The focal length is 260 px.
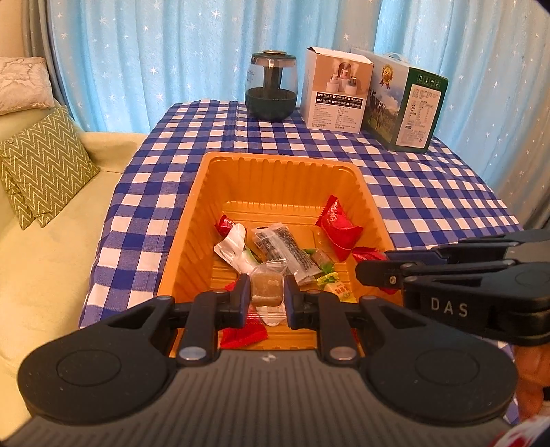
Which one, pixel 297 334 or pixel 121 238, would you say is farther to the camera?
pixel 121 238

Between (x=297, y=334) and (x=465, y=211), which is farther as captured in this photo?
(x=465, y=211)

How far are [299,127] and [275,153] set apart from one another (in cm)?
14.3

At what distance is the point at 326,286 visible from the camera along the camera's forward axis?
25.6 centimetres

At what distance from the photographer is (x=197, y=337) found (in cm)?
6.6

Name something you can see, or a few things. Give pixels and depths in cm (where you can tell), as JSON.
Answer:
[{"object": "white-and-green packet", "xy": [235, 250], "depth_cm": 26.8}, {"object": "zigzag cushion", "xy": [42, 164]}, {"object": "flat red packet", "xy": [243, 335], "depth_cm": 21.5}, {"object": "yellow-green sofa", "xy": [52, 261], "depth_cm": 60.6}, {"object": "puffed red packet", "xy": [338, 229], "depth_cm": 28.3}, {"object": "blue-and-white checked tablecloth", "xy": [429, 192], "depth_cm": 42.0}]

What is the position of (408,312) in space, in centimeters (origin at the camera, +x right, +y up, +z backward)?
(5.0, -3.4, -7.7)

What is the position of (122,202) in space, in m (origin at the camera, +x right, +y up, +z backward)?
(-0.215, 0.022, -0.337)

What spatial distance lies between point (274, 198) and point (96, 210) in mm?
763

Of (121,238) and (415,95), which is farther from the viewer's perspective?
(415,95)

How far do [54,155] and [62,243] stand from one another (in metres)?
0.36

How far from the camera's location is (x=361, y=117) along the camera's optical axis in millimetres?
546

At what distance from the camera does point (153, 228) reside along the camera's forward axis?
310mm

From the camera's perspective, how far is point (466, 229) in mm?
355

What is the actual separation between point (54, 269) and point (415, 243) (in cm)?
93.8

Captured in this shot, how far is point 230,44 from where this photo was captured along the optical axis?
0.70 metres

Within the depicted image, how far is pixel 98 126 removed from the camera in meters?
1.00

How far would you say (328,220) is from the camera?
11.80 inches
